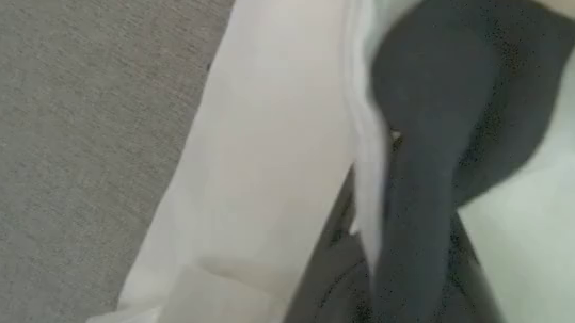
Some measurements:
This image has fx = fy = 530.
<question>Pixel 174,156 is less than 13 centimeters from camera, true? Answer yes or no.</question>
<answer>no</answer>
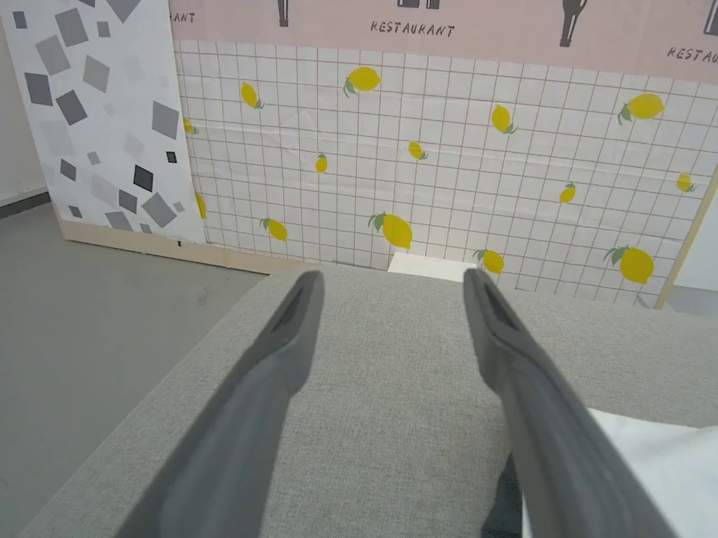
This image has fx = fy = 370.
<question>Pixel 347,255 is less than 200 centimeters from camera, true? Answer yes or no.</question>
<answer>yes</answer>
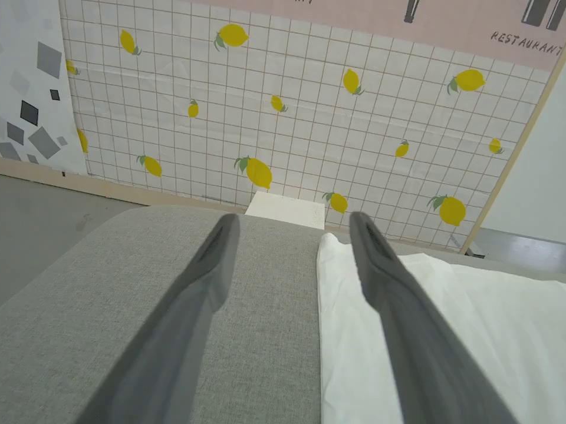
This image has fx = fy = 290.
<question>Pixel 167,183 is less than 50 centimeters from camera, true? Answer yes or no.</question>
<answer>no</answer>
